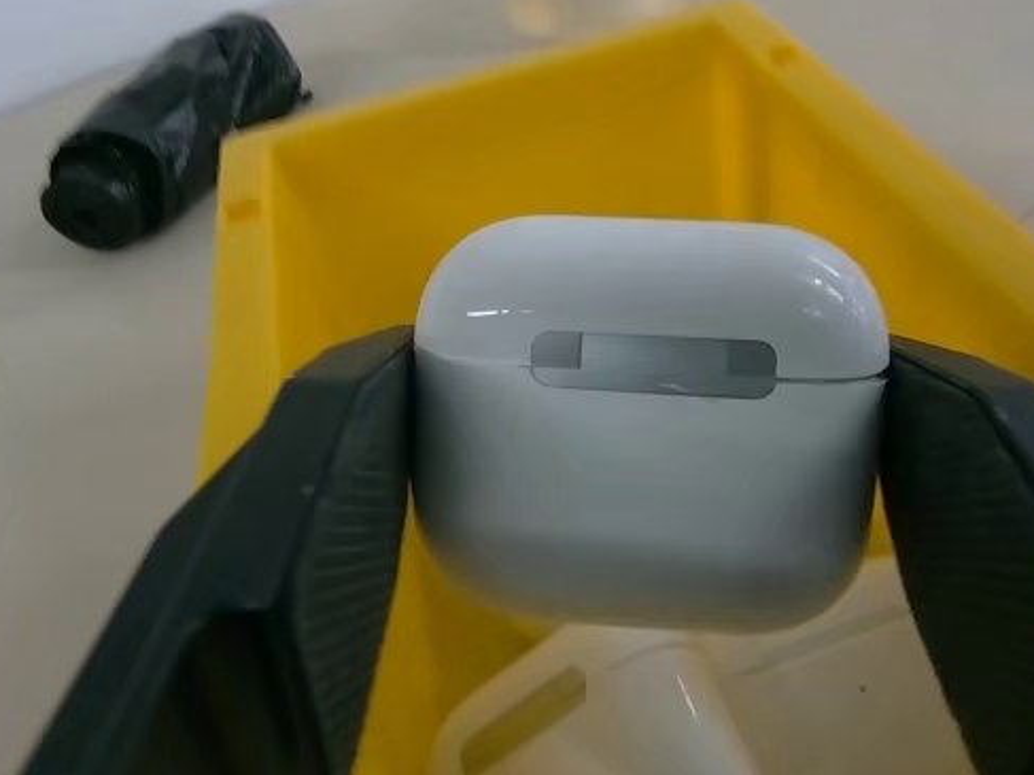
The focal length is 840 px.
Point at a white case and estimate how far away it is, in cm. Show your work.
Position in the image: (648, 421)
Edge pixels: (416, 409), (878, 435)
Apparent size = sqrt((878 - 416)**2 + (435 - 409)**2) = 463 px
Physical size ~ 4.9 cm
Depth = focal length * physical size / apparent size = 840 * 4.9 / 463 = 8.9 cm
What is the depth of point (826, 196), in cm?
16.0
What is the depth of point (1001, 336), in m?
0.114
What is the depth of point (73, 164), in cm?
31.5
